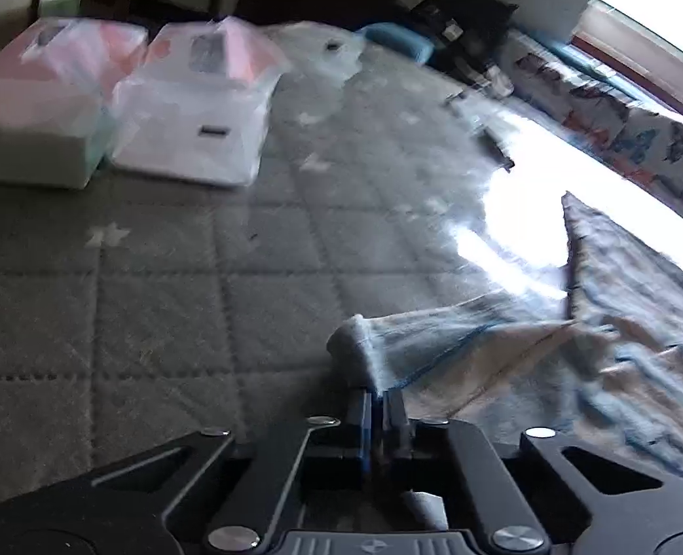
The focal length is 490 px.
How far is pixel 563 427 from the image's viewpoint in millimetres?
198

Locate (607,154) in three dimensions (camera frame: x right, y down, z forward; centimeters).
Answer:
(104.7, -49.4, 168.8)

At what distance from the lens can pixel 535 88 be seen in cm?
171.4

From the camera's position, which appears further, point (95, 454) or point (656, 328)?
point (656, 328)

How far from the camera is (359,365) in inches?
7.37

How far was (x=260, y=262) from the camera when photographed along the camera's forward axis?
234 mm

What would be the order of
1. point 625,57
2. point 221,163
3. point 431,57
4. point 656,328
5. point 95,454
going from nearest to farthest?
point 95,454
point 221,163
point 656,328
point 431,57
point 625,57

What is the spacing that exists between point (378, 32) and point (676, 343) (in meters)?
1.34

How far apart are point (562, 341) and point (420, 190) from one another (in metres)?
0.16

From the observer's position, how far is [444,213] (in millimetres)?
327

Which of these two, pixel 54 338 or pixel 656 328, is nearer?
pixel 54 338

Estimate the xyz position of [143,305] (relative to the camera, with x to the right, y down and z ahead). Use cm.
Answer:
(-8.3, 1.2, 19.2)

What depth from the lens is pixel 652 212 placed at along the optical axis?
526 mm

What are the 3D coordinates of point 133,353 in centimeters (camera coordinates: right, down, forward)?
(-8.0, 2.9, 17.4)

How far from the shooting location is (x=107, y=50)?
240 mm

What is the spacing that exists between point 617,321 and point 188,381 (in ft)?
0.87

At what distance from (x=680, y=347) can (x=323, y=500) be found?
11.87 inches

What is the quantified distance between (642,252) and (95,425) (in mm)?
459

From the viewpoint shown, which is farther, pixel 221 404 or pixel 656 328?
pixel 656 328

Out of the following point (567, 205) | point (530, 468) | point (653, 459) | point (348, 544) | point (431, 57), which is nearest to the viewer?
point (348, 544)

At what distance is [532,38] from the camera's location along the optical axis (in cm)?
176.2

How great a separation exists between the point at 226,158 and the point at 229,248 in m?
0.06

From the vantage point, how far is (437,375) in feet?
0.66
